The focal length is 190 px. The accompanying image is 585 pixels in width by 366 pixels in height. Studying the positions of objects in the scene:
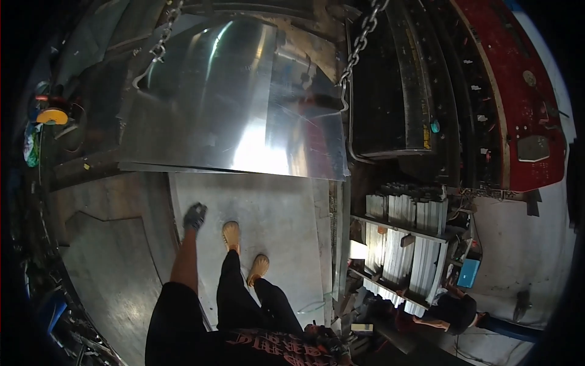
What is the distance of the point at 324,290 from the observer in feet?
5.322

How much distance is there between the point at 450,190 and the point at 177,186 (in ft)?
7.202

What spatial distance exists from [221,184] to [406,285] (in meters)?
1.580

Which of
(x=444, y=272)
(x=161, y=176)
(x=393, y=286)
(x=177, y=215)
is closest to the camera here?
(x=161, y=176)

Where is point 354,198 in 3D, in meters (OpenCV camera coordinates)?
(0.556, 0.116, 1.698)

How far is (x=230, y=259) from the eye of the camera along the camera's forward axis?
41.26 inches

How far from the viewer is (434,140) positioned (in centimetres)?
90.2

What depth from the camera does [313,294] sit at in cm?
152.5

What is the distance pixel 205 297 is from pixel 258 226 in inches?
29.89

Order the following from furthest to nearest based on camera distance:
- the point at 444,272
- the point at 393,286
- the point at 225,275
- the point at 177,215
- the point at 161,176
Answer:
the point at 444,272, the point at 393,286, the point at 177,215, the point at 161,176, the point at 225,275

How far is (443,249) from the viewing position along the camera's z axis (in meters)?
0.840

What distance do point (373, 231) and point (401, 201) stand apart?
1.489ft

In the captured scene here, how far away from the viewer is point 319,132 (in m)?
1.066

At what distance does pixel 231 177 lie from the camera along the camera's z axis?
3.916 feet

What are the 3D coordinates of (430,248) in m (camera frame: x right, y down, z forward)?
(0.914, 0.423, 0.971)

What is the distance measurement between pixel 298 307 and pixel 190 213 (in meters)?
1.442

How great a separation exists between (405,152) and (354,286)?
1589mm

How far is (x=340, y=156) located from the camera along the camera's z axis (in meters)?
1.074

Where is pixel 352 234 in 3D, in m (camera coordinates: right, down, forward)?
(0.547, 0.463, 1.695)

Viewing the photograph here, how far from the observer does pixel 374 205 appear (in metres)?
1.523

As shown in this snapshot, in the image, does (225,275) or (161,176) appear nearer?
(225,275)

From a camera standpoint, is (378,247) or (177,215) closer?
(177,215)
